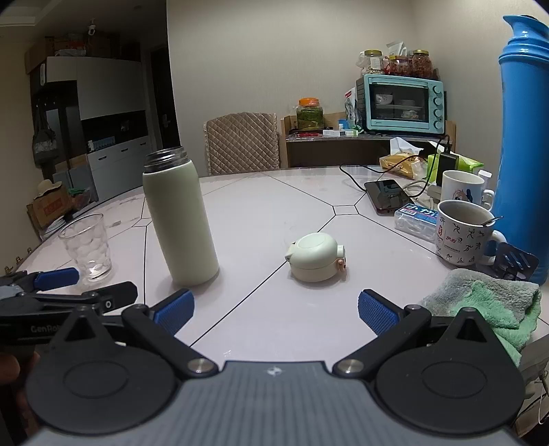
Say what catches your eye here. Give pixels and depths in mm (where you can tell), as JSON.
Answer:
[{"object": "phone", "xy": [385, 196], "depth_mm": 480}, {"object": "clear empty glass", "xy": [87, 245]}, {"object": "green-grey cloth", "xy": [487, 302], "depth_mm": 177}, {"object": "pale green flask bottle", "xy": [180, 220], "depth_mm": 269}, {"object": "tall blue thermos", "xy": [524, 148]}]

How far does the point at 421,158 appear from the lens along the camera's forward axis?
2.039 feet

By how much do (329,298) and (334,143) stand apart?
1.22 meters

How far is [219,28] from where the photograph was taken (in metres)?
1.21

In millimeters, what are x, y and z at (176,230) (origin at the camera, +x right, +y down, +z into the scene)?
(-111, -1, 273)

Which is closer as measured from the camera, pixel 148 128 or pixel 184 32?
pixel 184 32

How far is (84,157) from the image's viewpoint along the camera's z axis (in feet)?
6.42

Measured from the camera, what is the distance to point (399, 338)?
66 millimetres

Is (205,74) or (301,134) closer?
(301,134)

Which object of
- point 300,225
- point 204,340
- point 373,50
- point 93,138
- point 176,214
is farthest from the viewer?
point 93,138

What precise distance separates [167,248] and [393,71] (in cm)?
131.4

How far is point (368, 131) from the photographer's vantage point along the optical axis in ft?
3.81

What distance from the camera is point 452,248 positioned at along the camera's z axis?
0.27m

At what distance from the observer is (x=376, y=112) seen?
1110 millimetres

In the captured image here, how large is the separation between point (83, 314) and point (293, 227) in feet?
1.25

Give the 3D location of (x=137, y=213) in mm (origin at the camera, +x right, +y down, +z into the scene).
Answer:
(-359, -46, 593)

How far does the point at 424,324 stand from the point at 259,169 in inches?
55.79

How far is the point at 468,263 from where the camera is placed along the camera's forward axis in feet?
0.85
